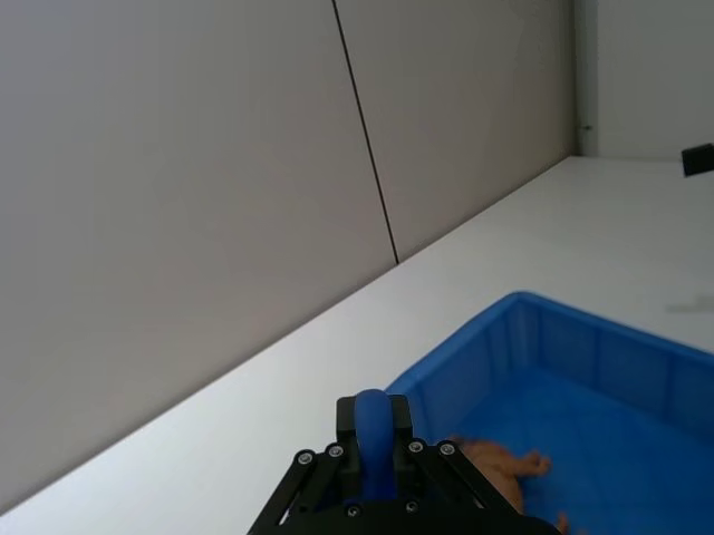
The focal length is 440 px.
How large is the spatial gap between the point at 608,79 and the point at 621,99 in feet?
0.122

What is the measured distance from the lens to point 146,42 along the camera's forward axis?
1.205 feet

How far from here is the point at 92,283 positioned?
0.383 m

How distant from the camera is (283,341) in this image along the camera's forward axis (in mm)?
495

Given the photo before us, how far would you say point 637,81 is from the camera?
64.2cm

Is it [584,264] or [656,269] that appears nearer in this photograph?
[656,269]

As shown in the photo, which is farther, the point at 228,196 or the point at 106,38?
the point at 228,196

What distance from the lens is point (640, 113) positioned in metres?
0.657

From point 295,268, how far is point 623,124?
565 mm

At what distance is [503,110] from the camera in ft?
2.137

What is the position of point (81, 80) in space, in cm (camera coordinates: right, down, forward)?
(-22.0, -14.4, 34.6)

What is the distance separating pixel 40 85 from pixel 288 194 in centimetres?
23.0

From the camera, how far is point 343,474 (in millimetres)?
147

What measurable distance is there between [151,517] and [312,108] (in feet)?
1.320

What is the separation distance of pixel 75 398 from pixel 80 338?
5.7 cm

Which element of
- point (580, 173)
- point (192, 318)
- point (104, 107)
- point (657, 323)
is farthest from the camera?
point (580, 173)

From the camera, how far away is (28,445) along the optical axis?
378 millimetres

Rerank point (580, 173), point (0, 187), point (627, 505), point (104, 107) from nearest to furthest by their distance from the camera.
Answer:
point (627, 505) → point (0, 187) → point (104, 107) → point (580, 173)

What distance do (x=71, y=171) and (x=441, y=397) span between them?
34.3cm

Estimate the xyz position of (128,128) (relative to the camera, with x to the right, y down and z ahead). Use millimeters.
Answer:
(-197, -114, 373)

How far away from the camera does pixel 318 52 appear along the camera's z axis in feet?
1.511

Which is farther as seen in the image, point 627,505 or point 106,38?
point 106,38

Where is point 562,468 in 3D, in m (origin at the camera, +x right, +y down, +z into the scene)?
(0.135, 0.138, 0.288)
